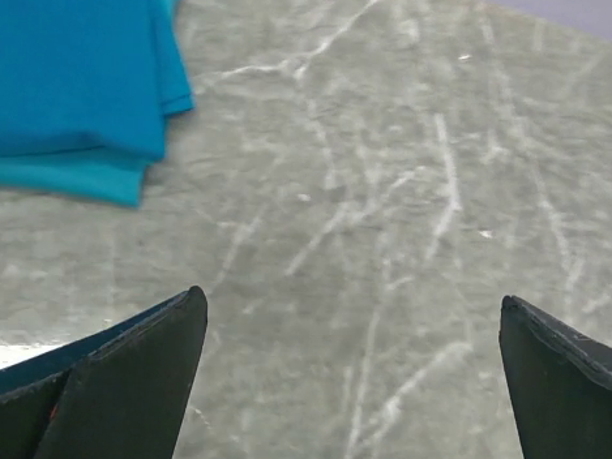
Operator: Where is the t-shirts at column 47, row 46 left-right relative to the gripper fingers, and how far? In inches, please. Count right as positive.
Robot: -8.1
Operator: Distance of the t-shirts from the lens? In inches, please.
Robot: 12.8
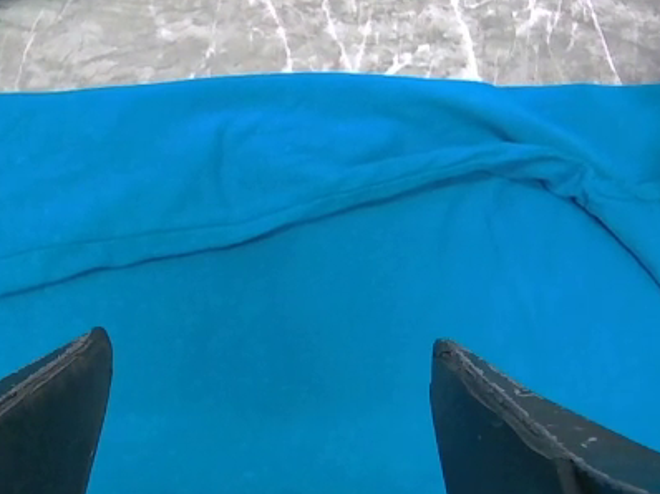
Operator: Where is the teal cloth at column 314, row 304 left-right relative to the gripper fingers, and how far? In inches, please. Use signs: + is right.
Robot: 0.6
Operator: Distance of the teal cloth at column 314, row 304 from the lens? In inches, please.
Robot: 13.4
